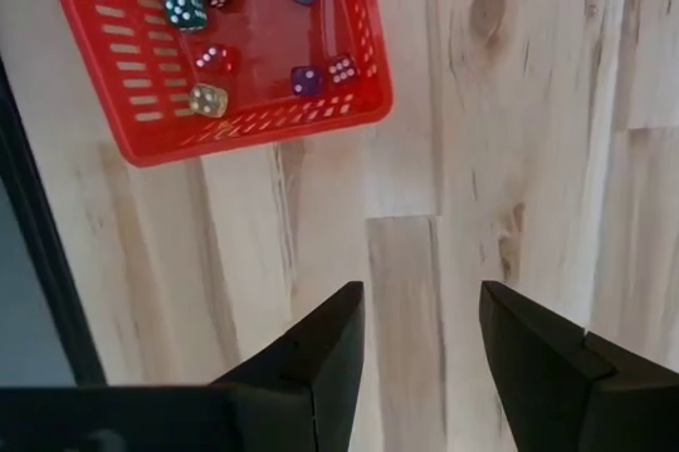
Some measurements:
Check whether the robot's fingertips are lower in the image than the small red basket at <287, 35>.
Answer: yes
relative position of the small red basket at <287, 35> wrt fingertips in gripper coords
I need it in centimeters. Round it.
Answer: left: 6, up: 7, forward: 13
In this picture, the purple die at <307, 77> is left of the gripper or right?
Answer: left
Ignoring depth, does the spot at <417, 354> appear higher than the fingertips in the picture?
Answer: no
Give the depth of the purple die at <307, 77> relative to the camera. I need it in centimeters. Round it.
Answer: 20
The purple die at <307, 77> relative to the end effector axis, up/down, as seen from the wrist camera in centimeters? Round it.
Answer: up: 5
